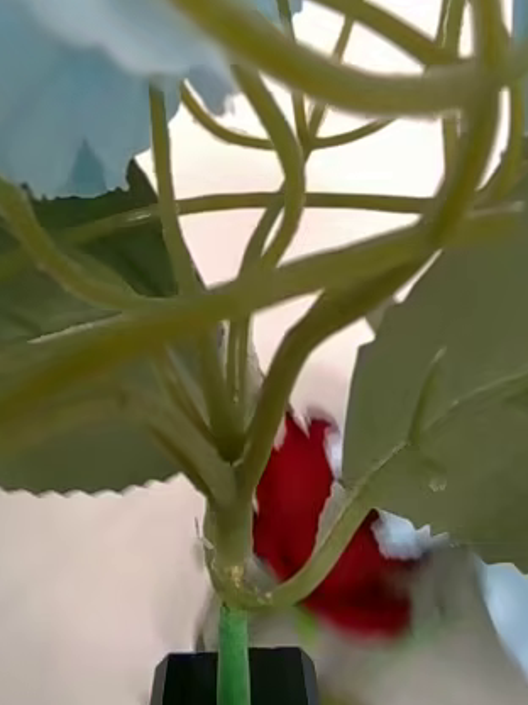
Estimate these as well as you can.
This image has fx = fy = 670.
1. From this vantage point, how far off is the point at 261,539? Tell me briefly.
It's about 10.1 in away.
2. Is the point at 462,671 in excess of 20 in from the lens?
No
3. how far is the point at 154,610 from the point at 379,566 in real life
Tell me briefly.
Approximately 4.4 in.
4. Distance of the point at 154,610 from the lens? Tell me briefly.
Estimated at 12.1 in.
